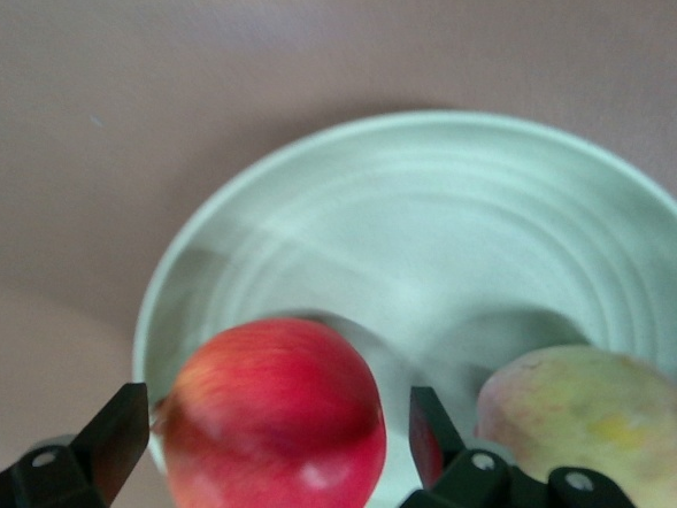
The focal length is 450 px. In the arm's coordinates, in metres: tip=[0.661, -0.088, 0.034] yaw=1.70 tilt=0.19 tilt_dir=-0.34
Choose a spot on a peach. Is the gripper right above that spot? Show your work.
Peach: pixel (585, 410)
Going straight down, the gripper lands at: (282, 395)
Error right in the image ≈ 0.101 m
Error up in the image ≈ 0.007 m (measured parallel to the ground, though from here the point appears below the landing spot)
Image right, in the arm's axes = (cos(yaw), sin(yaw)) = (cos(1.70), sin(1.70)) = (-0.129, 0.992)
Image up, in the arm's axes = (-sin(yaw), cos(yaw)) = (-0.992, -0.129)
Move = error right × image right + error up × image up = 0.101 × (-0.129, 0.992) + 0.007 × (-0.992, -0.129) = (-0.020, 0.099) m
Goal = tip + move = (0.661, -0.088) + (-0.020, 0.099) = (0.641, 0.011) m
Distance to move = √((-0.020)² + 0.099²) = 0.101 m
Lined up (within 0.02 m)? 0.101 ≥ 0.02, so no
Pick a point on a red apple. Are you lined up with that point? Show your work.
Red apple: pixel (275, 416)
Going straight down, the gripper lands at: (282, 395)
Error right in the image ≈ 0.001 m
Error up in the image ≈ 0.009 m (measured parallel to the ground, though from here the point appears below the landing spot)
Image right, in the arm's axes = (cos(yaw), sin(yaw)) = (cos(1.70), sin(1.70)) = (-0.129, 0.992)
Image up, in the arm's axes = (-sin(yaw), cos(yaw)) = (-0.992, -0.129)
Move = error right × image right + error up × image up = 0.001 × (-0.129, 0.992) + 0.009 × (-0.992, -0.129) = (-0.009, 0.000) m
Goal = tip + move = (0.661, -0.088) + (-0.009, 0.000) = (0.652, -0.088) m
Distance to move = √((-0.009)² + 0.000²) = 0.009 m
Lined up (within 0.02 m)? 0.009 < 0.02, so yes
